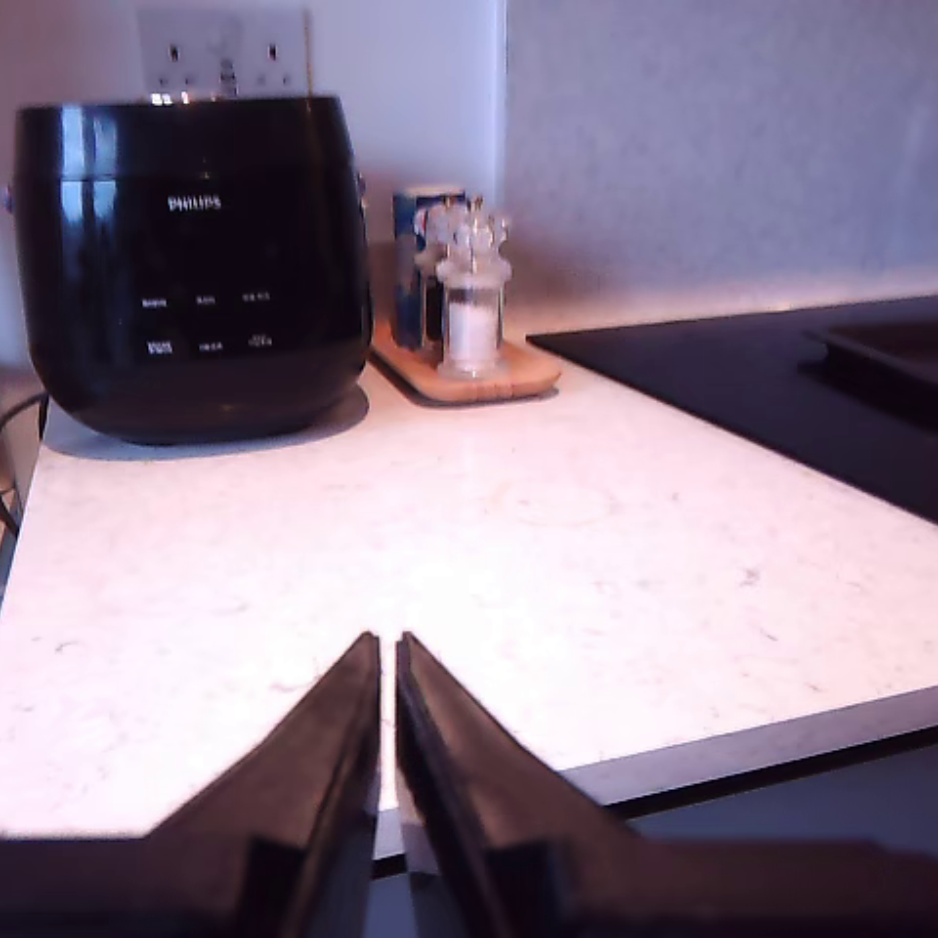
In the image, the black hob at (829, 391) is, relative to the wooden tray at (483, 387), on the right.
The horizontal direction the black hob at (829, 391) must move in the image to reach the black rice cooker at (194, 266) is left.
